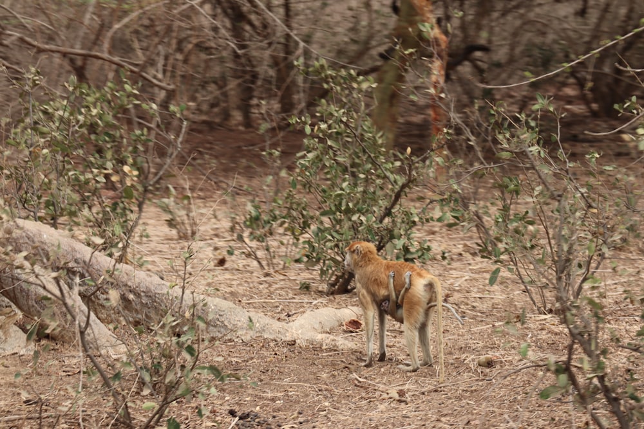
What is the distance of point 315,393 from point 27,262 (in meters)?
2.97

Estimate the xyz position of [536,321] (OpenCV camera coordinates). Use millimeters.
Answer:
(1660, 834, 12039)

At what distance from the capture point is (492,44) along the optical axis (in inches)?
966

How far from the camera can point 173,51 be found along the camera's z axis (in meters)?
20.4

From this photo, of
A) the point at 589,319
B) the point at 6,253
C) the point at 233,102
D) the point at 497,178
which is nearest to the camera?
the point at 6,253

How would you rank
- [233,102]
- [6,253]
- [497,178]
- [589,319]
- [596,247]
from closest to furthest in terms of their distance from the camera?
[6,253], [589,319], [596,247], [497,178], [233,102]

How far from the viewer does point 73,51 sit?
15.8 metres

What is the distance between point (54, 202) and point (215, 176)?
983 centimetres

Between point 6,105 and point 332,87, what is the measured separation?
9920 millimetres

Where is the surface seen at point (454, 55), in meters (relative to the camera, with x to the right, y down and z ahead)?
(2.04, -2.46, 23.97)

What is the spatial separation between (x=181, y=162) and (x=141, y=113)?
201cm

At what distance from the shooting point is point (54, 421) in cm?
846

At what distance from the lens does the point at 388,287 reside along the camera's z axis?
1051 centimetres

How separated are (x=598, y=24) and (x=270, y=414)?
1568 centimetres

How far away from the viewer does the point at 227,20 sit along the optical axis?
23.1m

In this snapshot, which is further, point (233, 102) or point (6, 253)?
point (233, 102)

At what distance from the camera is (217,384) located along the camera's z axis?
9805mm

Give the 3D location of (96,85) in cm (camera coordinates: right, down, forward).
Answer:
(-327, -187, 2256)

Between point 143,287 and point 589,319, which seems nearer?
point 589,319

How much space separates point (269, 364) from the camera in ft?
35.0

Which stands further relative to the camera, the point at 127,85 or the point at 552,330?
the point at 127,85

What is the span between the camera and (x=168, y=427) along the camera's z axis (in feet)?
25.4

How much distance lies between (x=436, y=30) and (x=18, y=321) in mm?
9221
